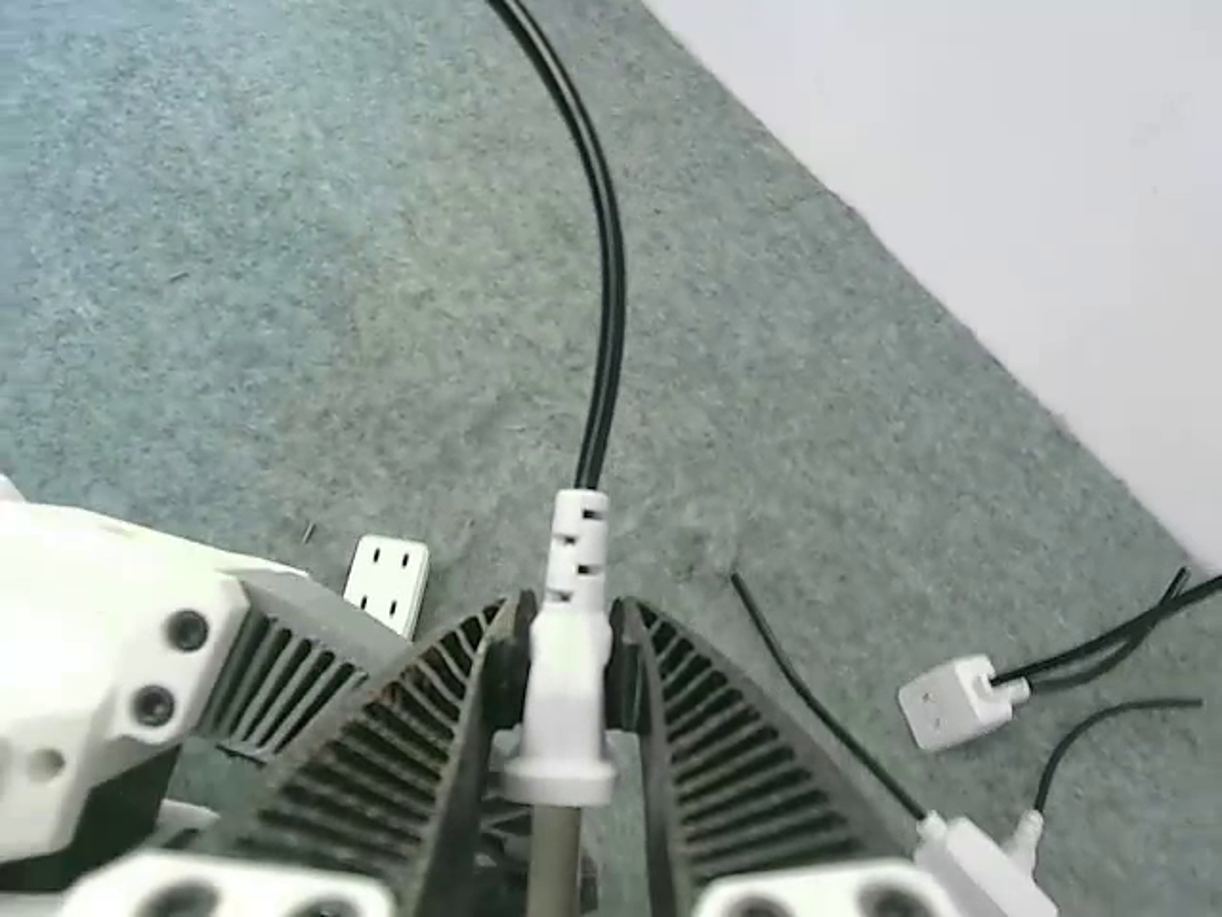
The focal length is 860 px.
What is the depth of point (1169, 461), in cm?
48.1
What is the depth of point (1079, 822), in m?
0.39
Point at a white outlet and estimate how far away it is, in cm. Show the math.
Location: (388, 574)
Edge pixels: (347, 576), (422, 592)
Span in pixels = √((422 − 347)² + (592 − 576)²) = 77 px
Actual span ≈ 3.1 cm
Depth = focal length × actual span ÷ span in pixels = 860 × 3.1 ÷ 77 = 34.6 cm
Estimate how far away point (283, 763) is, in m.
0.08
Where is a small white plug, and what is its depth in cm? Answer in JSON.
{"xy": [951, 705], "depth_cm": 36.6}
